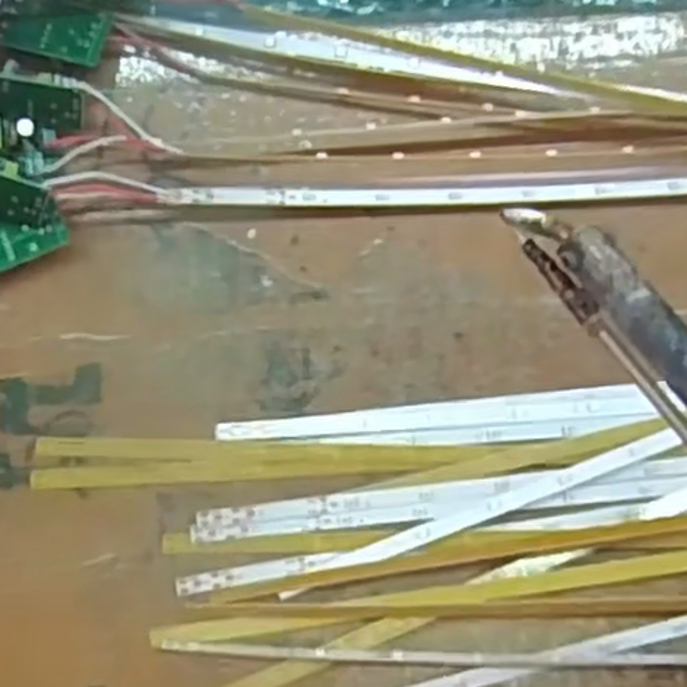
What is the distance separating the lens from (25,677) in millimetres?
319

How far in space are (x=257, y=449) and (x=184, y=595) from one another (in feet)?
0.18

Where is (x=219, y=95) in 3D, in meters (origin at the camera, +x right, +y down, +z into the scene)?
(-0.044, -0.089, 0.320)

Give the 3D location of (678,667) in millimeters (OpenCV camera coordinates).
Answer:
(111, 106, 334)

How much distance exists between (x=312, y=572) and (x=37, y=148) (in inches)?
6.81

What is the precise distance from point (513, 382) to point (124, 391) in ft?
0.44

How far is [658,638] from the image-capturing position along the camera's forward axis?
33.0 cm

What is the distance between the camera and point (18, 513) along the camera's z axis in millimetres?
317

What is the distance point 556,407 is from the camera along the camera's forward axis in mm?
328

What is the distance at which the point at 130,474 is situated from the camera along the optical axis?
0.32 metres

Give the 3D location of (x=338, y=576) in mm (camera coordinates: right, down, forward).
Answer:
(-3, 77, 322)

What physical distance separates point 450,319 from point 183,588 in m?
0.13

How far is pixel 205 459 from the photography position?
320 mm

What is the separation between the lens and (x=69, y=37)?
30.3 cm

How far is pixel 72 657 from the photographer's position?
0.32 m

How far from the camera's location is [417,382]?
1.072 ft

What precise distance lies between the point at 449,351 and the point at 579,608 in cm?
9.4

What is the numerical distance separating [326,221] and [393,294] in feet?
0.11
